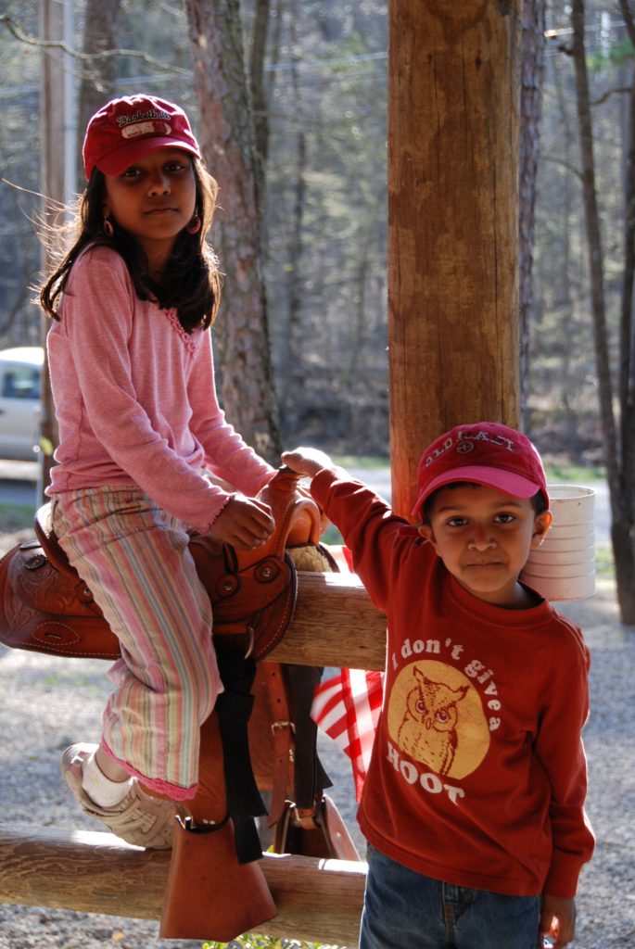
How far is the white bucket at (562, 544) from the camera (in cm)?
227.1
